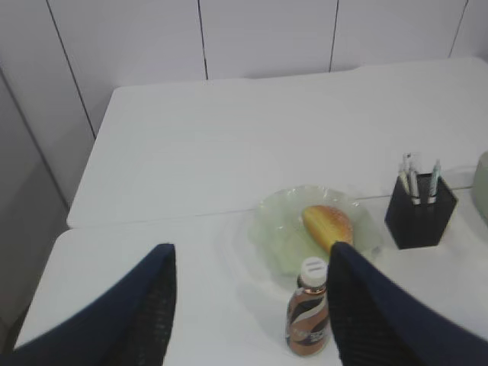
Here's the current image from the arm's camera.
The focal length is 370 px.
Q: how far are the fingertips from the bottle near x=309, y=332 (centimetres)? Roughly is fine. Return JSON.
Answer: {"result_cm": 40}
